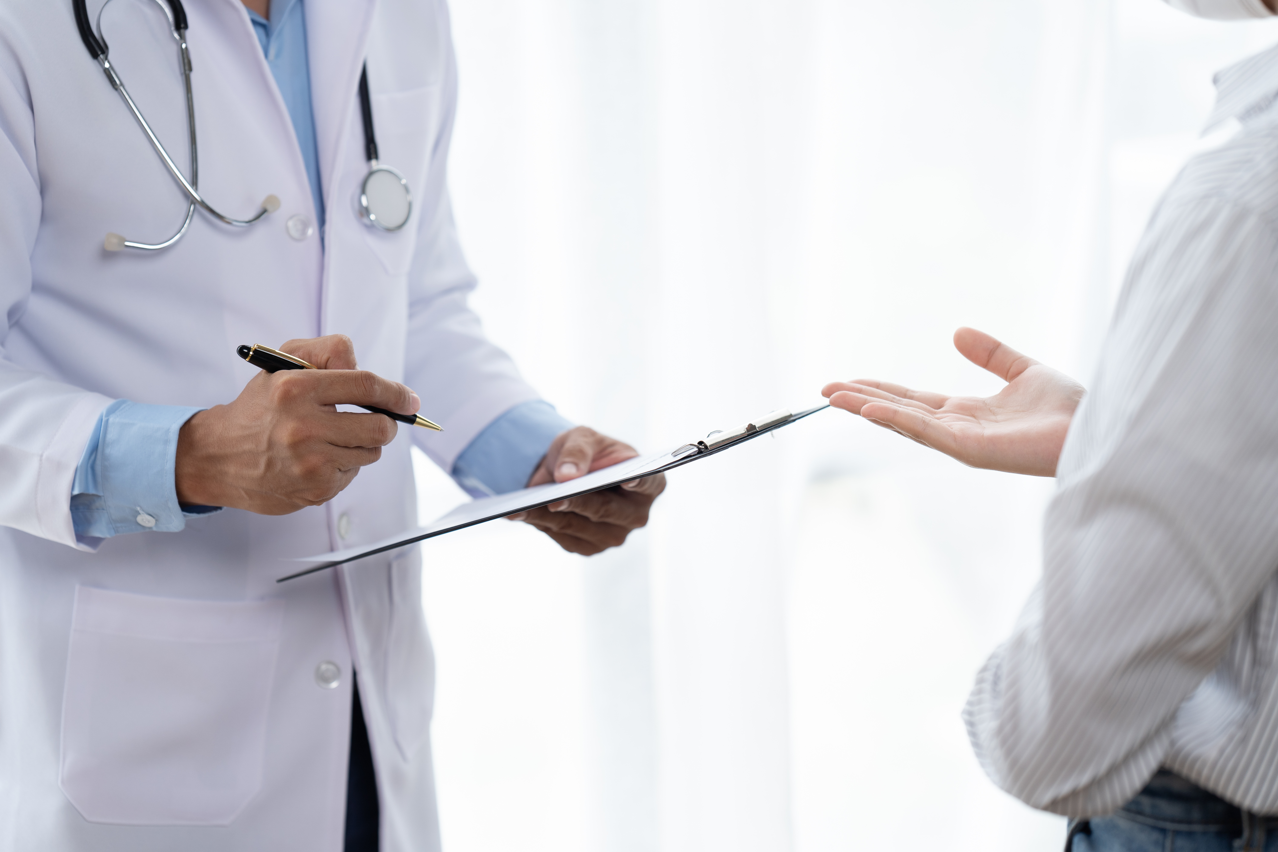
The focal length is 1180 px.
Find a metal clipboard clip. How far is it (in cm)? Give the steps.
Pixel: (732, 434)
Opposite edges: (671, 455), (790, 413)
Size in the image = sqrt((790 - 671)^2 + (455 - 413)^2) = 126 px
Physical size: about 7.5 cm
Distance = focal length * physical size / size in the image = 1180 * 7.5 / 126 = 70.2 cm
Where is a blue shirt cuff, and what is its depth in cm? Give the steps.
Pixel: (130, 473)
Opposite edges: (109, 537), (155, 405)
Size in the image = sqrt((155 - 109)^2 + (537 - 405)^2) = 140 px
Physical size: about 7.7 cm
Distance = focal length * physical size / size in the image = 1180 * 7.7 / 140 = 64.9 cm
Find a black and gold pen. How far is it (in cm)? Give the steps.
Pixel: (291, 362)
Opposite edges: (240, 346), (442, 431)
Size in the image = sqrt((442 - 240)^2 + (431 - 346)^2) = 219 px
Physical size: about 11.8 cm
Distance = focal length * physical size / size in the image = 1180 * 11.8 / 219 = 63.6 cm
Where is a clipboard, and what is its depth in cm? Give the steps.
Pixel: (564, 491)
Opposite edges: (280, 579), (828, 406)
Size in the image = sqrt((828 - 280)^2 + (579 - 406)^2) = 575 px
Physical size: about 33.7 cm
Distance = focal length * physical size / size in the image = 1180 * 33.7 / 575 = 69.2 cm
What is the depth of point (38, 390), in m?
0.66
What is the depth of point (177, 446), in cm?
66.0
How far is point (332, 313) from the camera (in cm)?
78.3
